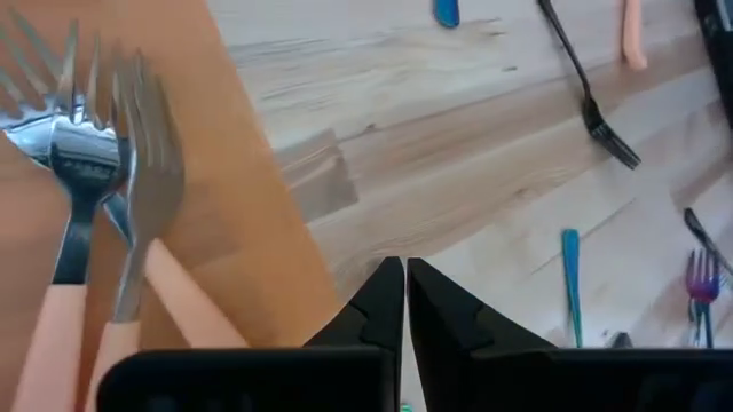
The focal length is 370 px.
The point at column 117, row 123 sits 138 millimetres from the camera.
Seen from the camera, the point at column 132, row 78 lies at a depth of 144 millimetres.
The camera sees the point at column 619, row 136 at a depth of 330 millimetres.
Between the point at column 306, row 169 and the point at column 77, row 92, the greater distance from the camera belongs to the point at column 306, row 169.
